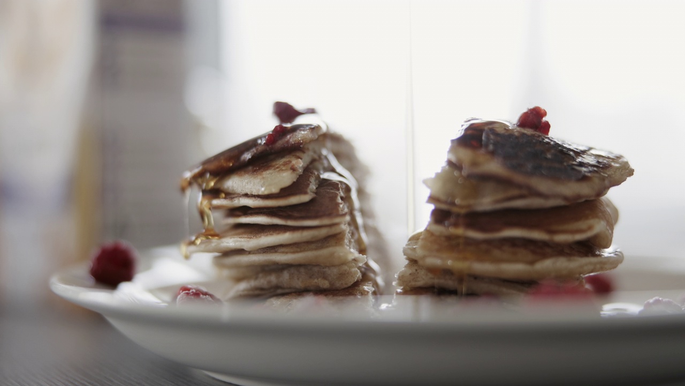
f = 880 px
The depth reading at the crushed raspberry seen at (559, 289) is 29.8 centimetres.
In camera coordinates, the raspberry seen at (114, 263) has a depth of 41.5 centimetres.
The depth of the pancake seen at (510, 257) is 30.9 centimetres.
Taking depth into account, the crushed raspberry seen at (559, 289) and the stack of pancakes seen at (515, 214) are 3.3 centimetres apart.
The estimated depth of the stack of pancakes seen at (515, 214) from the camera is 31.6 centimetres.
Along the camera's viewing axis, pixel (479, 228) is 31.1 centimetres out.
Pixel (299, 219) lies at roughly 33.6 centimetres from the camera.
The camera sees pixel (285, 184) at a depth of 33.6 centimetres.
